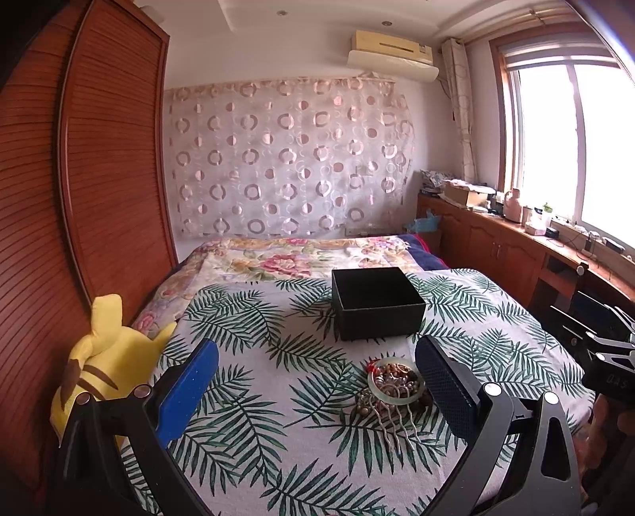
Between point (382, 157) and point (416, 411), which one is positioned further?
point (382, 157)

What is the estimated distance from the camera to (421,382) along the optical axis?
245 millimetres

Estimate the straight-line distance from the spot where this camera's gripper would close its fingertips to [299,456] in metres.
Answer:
0.159

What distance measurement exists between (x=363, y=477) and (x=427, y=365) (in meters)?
0.167

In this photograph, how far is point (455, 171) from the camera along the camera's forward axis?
1935mm

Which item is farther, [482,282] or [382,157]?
[382,157]

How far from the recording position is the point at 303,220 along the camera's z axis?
2.201 m

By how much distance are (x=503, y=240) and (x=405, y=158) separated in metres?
1.243

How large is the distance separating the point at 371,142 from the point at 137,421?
2.303m

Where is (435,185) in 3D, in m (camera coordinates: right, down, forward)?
(1.084, -0.769, 1.942)

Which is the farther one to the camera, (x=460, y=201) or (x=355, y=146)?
(x=355, y=146)

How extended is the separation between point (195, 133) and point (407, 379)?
2308 mm

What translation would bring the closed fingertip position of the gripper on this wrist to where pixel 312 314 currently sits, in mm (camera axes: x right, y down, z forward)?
(-7, 41, 276)

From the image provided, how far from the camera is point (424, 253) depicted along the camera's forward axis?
1.350 meters

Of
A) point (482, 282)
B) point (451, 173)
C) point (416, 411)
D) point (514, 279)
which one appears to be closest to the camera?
point (416, 411)

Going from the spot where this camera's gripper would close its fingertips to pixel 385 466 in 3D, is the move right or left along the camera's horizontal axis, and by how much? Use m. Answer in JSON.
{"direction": "right", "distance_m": 0.066}

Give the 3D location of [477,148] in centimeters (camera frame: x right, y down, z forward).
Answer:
(146.8, -110.9, 166.8)

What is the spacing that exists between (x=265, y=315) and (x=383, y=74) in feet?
7.876

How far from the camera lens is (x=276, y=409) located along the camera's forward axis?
9.45 inches

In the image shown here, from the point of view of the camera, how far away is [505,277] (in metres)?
1.208

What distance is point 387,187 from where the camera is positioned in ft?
6.983

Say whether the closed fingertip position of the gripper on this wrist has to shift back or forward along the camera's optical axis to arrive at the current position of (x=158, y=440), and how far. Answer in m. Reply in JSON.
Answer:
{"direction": "back", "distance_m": 0.088}

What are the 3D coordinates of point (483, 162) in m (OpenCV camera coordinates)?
(1.485, -0.960, 1.650)

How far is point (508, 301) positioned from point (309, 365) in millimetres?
432

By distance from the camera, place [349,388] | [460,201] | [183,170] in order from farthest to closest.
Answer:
[183,170] > [460,201] > [349,388]

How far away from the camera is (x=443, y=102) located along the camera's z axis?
5.896ft

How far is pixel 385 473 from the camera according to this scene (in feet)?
0.537
